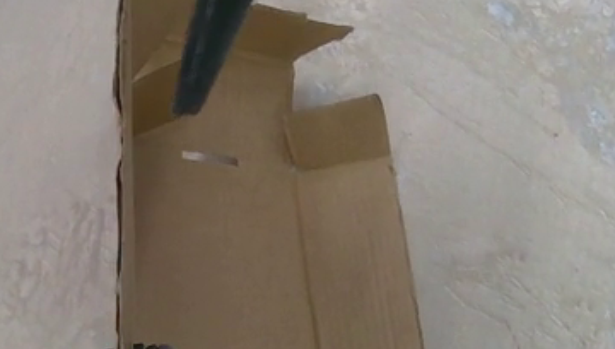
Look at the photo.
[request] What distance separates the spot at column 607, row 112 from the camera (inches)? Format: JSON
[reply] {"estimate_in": 14.8}
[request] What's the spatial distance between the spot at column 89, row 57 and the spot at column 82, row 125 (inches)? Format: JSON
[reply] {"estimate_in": 1.7}
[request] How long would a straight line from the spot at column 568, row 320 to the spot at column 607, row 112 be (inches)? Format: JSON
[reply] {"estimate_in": 4.0}
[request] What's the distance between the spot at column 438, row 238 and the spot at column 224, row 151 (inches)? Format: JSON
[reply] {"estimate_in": 4.3}
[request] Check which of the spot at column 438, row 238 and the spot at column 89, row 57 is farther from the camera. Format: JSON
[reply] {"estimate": "spot at column 89, row 57"}
